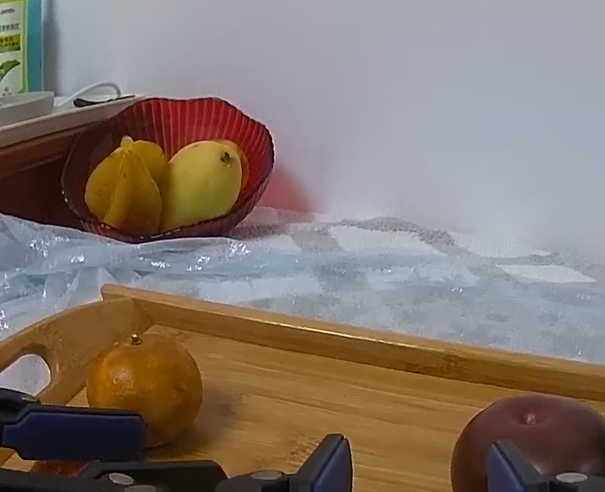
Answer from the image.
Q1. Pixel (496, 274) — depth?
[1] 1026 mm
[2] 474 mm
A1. 2

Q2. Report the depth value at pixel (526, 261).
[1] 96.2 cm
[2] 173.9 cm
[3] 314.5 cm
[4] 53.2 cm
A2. 4

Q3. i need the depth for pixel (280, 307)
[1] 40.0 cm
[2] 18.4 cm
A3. 1

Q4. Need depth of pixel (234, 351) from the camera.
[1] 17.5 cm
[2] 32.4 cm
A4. 2

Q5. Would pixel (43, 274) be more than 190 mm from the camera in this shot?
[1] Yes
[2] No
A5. 1

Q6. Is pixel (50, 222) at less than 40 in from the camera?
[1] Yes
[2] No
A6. 1

